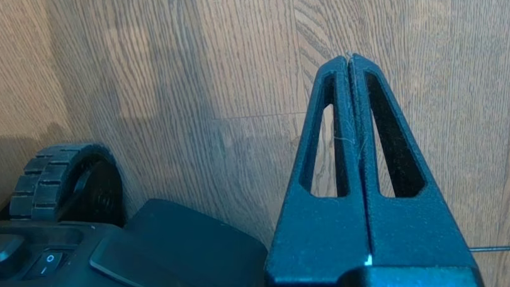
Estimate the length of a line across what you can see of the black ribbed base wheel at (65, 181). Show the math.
Actual size ≈ 12.3 cm
Opposite edges: (19, 179), (121, 185)
Size in the image = √((121 − 19)² + (185 − 179)²) = 102 px
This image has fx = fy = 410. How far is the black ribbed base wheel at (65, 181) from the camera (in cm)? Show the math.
Distance = focal length × actual size / size in the image = 410 × 12.3 / 102 = 49.4 cm
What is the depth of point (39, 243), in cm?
35.9
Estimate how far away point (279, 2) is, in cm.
44.8
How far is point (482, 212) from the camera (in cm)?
54.8
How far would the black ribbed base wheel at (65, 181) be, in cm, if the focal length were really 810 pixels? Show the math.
Distance = focal length × actual size / size in the image = 810 × 12.3 / 102 = 97.7 cm
